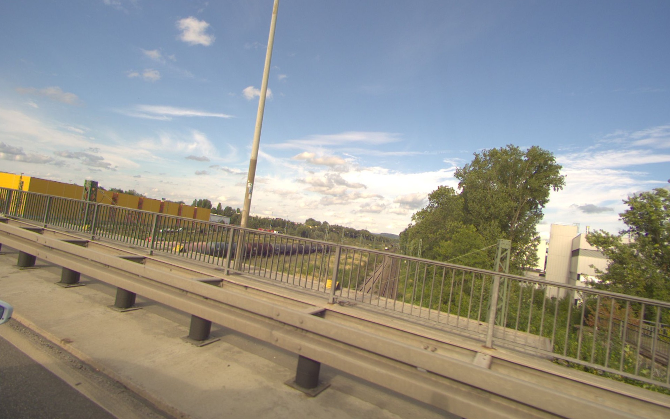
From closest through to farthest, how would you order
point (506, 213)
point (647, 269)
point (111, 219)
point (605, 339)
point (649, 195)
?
point (111, 219)
point (605, 339)
point (647, 269)
point (649, 195)
point (506, 213)

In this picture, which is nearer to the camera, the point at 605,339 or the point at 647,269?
the point at 605,339

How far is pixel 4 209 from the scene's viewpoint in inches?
450

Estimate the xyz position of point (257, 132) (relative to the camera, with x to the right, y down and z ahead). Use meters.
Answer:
(-1.71, -1.80, 7.45)

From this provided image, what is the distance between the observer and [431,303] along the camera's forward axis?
2274 inches

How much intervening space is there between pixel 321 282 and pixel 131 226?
5471 centimetres

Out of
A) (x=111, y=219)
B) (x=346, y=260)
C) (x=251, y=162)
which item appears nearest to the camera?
(x=346, y=260)

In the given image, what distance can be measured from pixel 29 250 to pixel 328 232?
59768 mm

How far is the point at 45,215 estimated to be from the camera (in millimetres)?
10483

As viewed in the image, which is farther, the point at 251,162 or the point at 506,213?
the point at 506,213

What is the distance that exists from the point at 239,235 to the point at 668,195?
32157 mm

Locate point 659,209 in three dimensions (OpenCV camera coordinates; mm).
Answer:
(22816, -658, 24334)

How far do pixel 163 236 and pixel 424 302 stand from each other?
55313mm

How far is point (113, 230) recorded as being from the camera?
8912 millimetres

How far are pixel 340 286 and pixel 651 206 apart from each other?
4633 cm

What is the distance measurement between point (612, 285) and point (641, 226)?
6.28 meters

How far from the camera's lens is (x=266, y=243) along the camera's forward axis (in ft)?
22.0

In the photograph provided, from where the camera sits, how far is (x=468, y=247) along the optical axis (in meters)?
48.3

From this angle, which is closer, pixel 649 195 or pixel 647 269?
pixel 647 269

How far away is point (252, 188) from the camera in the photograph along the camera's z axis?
7332 mm

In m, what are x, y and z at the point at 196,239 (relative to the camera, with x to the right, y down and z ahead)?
(-3.16, 0.43, 7.78)

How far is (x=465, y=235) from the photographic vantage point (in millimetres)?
53319

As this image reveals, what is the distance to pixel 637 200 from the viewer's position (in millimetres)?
27774
